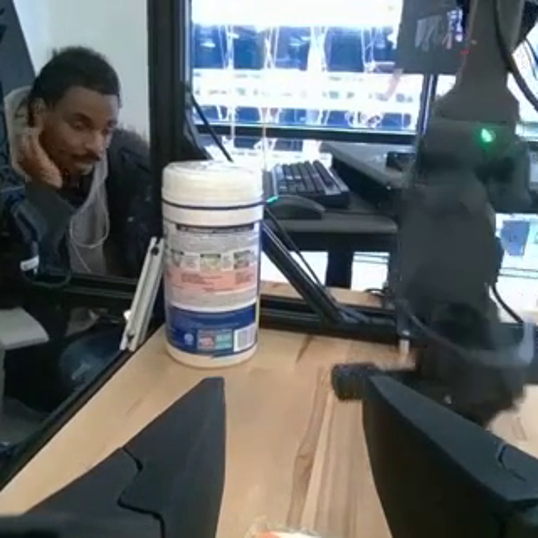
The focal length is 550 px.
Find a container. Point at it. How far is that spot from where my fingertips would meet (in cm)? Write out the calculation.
Where the fingertips would meet: at (303, 394), depth ≈ 10.9 cm
Container: at (212, 190), depth ≈ 53.7 cm
Forward = object depth - fingertip depth = 53.7 - 10.9 = 42.8 cm
Right of the fingertips ≈ -4.8 cm
Down from the fingertips ≈ -12.8 cm
Total distance = √(forward² + right² + down²) = √(42.8² + (-4.8)² + (-12.8)²) = 44.9 cm
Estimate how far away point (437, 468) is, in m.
0.073
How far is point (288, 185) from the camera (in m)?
1.122
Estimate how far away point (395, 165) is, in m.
1.075
